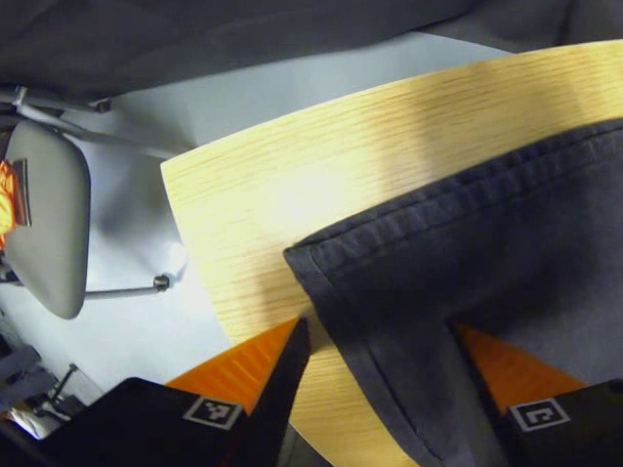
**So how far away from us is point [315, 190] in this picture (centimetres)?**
13 centimetres.

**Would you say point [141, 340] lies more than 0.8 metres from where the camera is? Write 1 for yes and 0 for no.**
1

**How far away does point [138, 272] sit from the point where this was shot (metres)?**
1.05 metres from the camera.

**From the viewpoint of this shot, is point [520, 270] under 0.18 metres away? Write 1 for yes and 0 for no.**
1

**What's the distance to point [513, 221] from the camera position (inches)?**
Its depth is about 4 inches.

